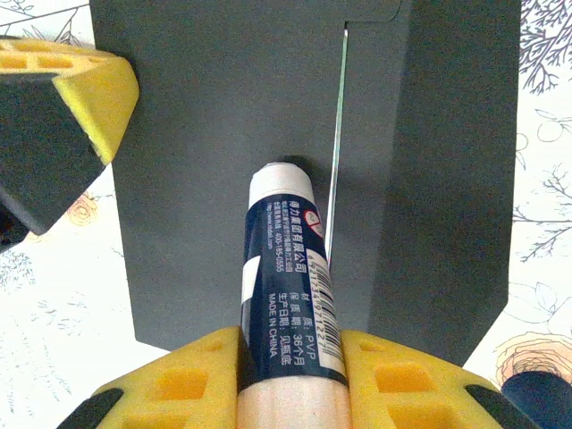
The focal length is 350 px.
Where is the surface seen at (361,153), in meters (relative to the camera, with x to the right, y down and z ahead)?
(0.026, -0.022, 0.125)

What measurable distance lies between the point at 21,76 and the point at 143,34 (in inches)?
1.97

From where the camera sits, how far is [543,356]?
0.427 feet

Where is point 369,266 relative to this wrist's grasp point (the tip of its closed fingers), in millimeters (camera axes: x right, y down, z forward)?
(31, -15, 45)

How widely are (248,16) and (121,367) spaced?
20.7cm

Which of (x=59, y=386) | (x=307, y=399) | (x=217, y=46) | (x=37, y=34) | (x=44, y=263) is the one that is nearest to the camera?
(x=307, y=399)

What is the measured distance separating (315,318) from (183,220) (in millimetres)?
99

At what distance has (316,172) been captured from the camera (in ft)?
0.43

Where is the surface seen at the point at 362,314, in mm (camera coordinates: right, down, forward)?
(31, 42, 146)

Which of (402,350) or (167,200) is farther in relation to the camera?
(167,200)

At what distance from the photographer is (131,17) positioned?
0.14m

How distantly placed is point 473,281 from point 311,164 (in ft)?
0.24

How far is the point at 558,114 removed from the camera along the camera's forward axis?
4.12 inches

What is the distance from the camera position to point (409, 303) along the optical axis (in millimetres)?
138

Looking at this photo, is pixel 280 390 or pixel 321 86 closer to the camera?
pixel 280 390

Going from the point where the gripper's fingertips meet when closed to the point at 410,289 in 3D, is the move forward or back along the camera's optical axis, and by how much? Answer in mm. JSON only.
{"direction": "forward", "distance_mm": 43}

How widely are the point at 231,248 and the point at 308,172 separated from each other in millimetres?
51

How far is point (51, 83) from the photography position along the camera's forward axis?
0.342 feet

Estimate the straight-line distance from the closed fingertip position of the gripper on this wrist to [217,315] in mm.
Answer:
88

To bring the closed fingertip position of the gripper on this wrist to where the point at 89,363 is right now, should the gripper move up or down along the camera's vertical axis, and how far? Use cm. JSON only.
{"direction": "down", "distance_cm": 6.0}

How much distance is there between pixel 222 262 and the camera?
0.16 metres

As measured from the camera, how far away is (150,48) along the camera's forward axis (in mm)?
138

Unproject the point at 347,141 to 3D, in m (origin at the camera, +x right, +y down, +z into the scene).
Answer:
(0.021, -0.026, 0.125)

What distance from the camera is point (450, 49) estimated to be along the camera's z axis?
10.7 centimetres

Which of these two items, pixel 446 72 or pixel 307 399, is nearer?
pixel 307 399

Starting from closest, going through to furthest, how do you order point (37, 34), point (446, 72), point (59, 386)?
point (446, 72)
point (37, 34)
point (59, 386)

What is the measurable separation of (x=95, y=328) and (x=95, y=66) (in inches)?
6.20
